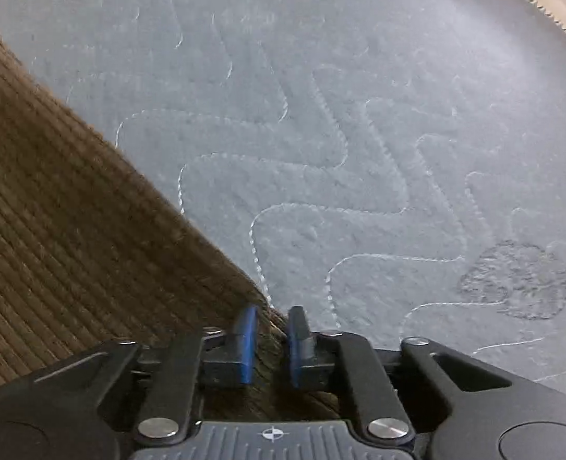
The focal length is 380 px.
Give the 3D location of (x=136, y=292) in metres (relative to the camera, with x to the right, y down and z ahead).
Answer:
(-0.058, 0.025, 0.147)

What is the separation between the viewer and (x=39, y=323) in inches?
5.22

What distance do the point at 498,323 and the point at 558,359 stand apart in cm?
7.8

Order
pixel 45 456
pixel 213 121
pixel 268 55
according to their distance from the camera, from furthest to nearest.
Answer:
pixel 268 55
pixel 213 121
pixel 45 456

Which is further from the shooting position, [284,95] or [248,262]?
[284,95]

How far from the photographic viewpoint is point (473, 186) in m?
0.307

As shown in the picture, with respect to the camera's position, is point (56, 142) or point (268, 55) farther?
point (268, 55)

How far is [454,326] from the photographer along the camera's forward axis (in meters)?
0.233

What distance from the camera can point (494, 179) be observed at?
0.323 metres

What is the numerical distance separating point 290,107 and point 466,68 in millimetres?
287

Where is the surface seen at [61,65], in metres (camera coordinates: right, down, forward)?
(-0.165, -0.123, 0.242)

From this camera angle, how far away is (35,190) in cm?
15.2

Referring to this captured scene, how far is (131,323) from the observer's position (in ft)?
0.468

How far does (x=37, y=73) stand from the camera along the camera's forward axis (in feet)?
0.760

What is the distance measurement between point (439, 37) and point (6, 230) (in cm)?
51.5

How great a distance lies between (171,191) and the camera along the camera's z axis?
22.0 cm

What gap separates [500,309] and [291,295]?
0.161 meters

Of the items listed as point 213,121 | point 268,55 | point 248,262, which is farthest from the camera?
point 268,55

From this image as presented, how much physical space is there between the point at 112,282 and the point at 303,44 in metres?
0.280

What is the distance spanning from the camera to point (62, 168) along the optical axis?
157 millimetres

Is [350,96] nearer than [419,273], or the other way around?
[419,273]

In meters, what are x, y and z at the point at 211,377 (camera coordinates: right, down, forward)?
(-0.018, 0.037, 0.092)

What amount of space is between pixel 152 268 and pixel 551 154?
1.537 ft
